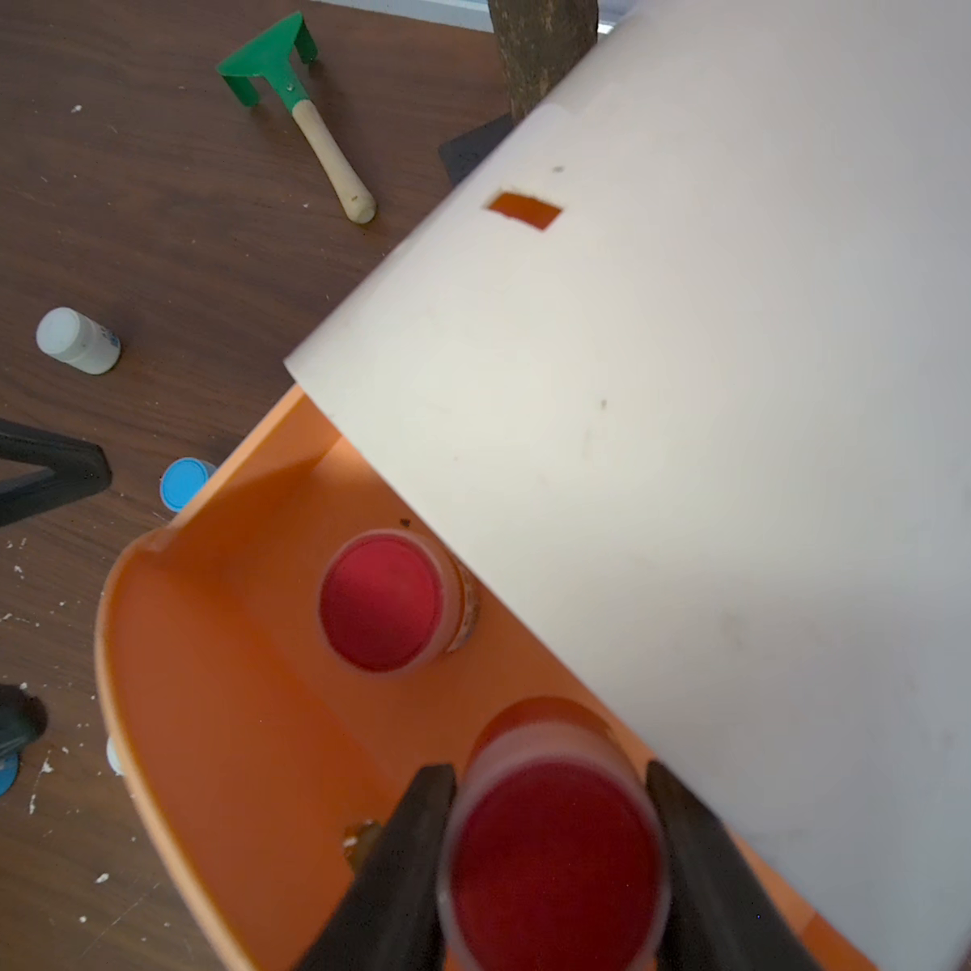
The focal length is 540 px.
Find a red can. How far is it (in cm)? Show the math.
Pixel: (557, 874)
Endpoints: (443, 843), (663, 843)
Size in the image = 663 - 443 = 220 px
Real size ~ 2.8 cm
Distance = focal length * real size / size in the image = 540 * 2.8 / 220 = 6.9 cm
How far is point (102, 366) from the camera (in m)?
0.408
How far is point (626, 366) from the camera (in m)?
0.099
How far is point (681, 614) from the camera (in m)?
0.087
